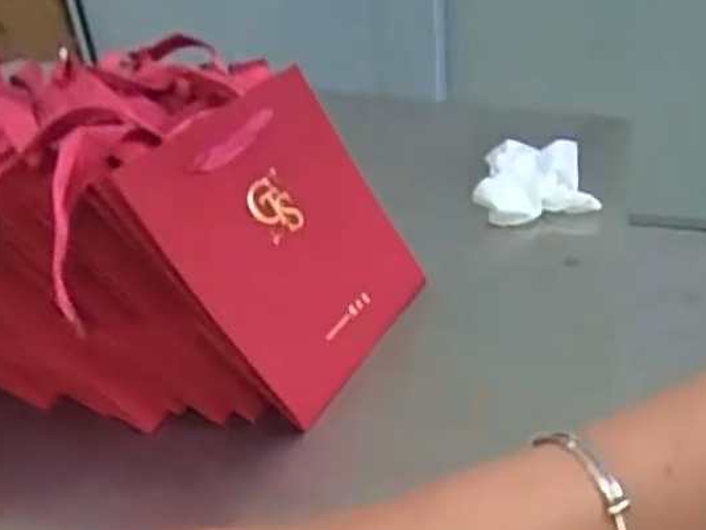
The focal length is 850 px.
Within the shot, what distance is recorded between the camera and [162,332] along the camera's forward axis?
40.6 centimetres

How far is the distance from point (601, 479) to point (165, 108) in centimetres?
29.7

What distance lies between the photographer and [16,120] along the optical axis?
430 millimetres

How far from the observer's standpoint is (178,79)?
1.522ft

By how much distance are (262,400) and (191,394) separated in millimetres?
33

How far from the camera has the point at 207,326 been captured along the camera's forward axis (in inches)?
15.80

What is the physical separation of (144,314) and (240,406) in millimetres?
60

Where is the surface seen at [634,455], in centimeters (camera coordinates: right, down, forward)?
(9.6, 6.5, 27.2)

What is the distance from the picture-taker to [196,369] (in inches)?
16.23

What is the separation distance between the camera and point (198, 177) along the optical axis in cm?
41.6

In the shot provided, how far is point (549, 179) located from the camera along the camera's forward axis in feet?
1.905

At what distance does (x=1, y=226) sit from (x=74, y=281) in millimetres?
38

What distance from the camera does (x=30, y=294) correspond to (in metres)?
0.414

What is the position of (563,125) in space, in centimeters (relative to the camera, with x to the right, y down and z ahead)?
(19.4, -12.6, 76.1)

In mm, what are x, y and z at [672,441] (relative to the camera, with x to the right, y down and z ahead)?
(111, 61, 275)

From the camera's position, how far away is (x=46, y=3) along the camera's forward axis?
2.228m
